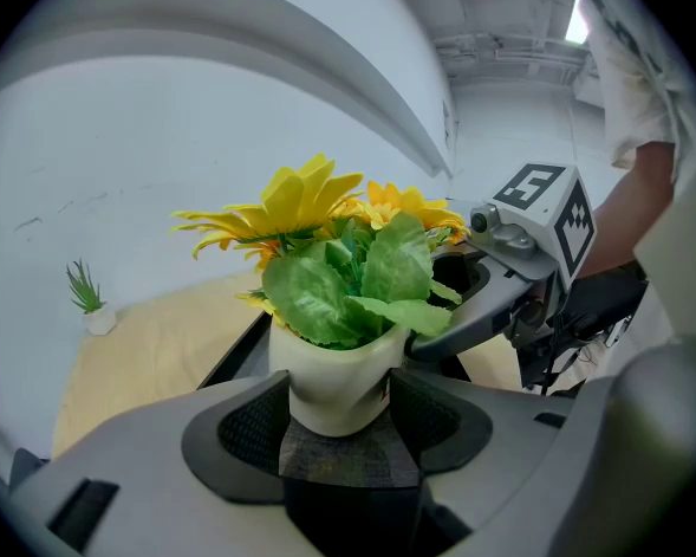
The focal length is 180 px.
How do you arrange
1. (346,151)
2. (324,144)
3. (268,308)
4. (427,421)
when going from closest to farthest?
(427,421)
(268,308)
(324,144)
(346,151)

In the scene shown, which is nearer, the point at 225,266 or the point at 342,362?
the point at 342,362

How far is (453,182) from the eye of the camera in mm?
2258

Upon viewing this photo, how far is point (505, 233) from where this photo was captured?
0.120 metres

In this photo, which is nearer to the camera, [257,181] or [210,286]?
[210,286]

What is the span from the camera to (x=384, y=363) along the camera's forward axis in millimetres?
90

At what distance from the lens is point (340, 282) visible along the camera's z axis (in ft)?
0.301

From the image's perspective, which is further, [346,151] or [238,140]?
[346,151]

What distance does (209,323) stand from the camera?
9.01 inches

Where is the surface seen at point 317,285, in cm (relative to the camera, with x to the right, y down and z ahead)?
(-1.5, 0.4, 8.7)

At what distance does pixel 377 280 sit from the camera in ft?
0.320

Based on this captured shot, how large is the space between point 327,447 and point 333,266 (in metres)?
0.122

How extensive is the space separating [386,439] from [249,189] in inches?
21.69

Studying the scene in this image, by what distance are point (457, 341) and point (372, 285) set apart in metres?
0.061

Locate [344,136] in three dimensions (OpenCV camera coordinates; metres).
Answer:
(-0.012, -0.583, 0.623)

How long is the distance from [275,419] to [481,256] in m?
0.191

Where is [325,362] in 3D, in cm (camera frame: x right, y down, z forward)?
(-1.1, 4.1, 8.1)

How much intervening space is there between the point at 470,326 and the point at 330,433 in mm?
118

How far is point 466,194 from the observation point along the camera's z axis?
86.98 inches

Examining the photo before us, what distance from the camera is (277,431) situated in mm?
71

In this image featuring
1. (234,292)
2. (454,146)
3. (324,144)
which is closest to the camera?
(234,292)

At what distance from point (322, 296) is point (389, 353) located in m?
0.047

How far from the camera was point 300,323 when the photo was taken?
86mm
